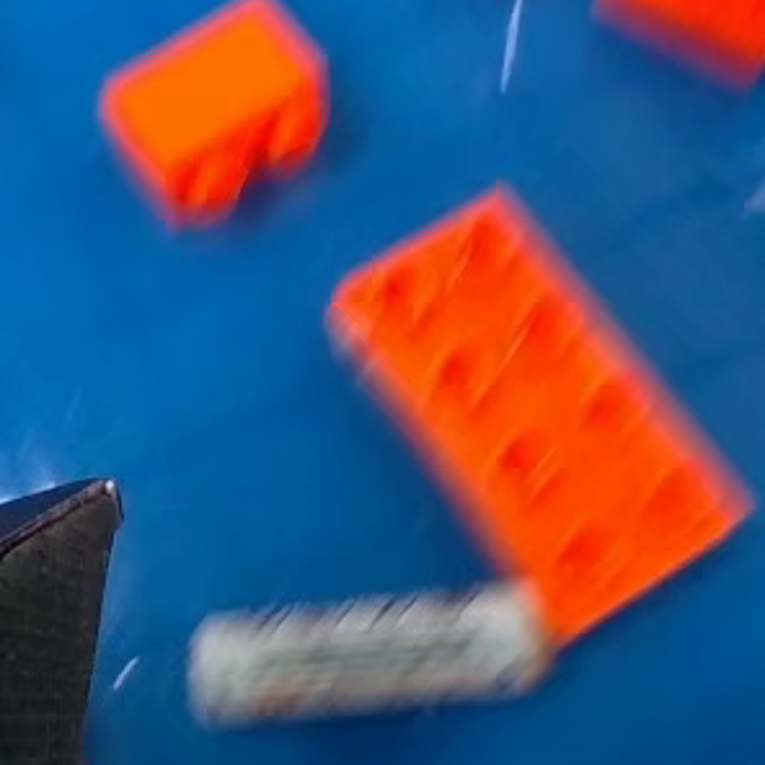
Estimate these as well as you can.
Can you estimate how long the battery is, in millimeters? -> Roughly 51 millimeters.
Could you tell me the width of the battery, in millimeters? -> Approximately 16 millimeters.
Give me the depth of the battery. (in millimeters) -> Looks like 141 millimeters.
